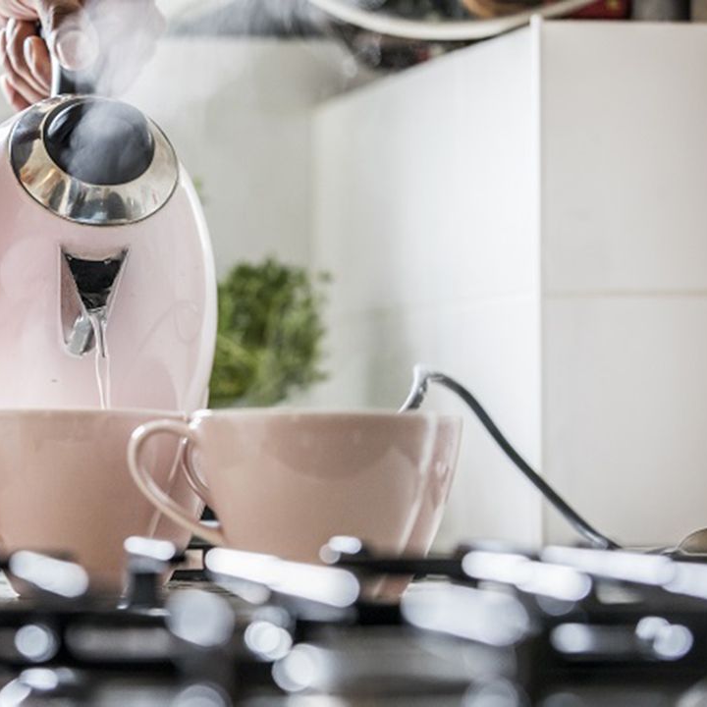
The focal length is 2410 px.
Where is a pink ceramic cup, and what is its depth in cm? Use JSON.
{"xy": [310, 477], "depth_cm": 96.0}
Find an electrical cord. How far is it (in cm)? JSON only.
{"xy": [507, 450], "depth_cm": 127.5}
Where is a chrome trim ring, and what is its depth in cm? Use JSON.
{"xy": [81, 191], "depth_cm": 115.9}
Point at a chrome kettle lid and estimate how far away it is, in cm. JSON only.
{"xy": [92, 160], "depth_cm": 116.0}
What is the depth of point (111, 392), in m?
1.164
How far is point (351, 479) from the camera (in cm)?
95.8
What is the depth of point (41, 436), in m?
1.005
